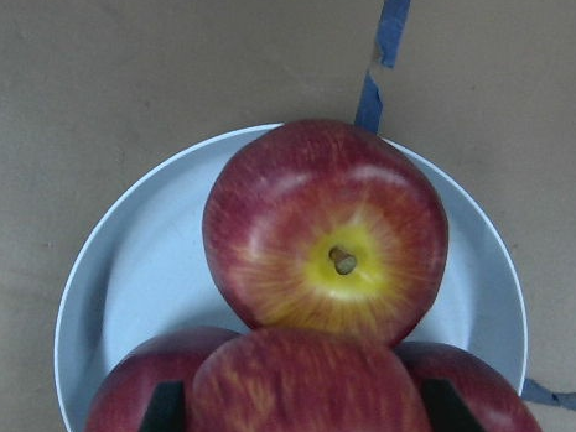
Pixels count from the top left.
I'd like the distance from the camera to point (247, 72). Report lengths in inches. 8.7 inches
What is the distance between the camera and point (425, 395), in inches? 5.3 inches
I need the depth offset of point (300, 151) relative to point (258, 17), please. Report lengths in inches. -2.1 inches
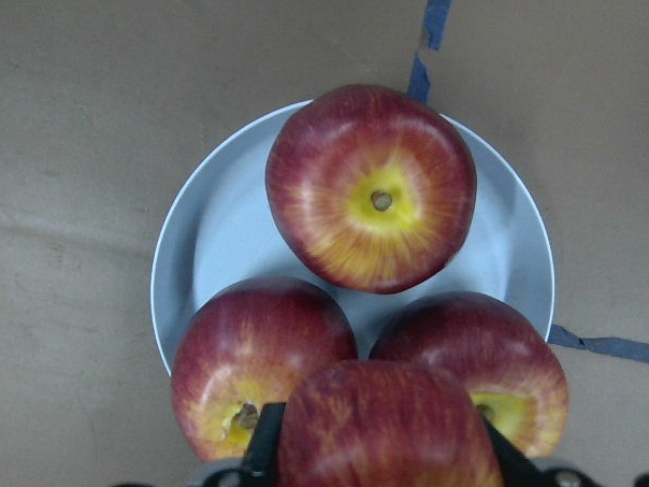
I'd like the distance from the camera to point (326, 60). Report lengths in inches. 8.8 inches
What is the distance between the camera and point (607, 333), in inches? 9.7 inches
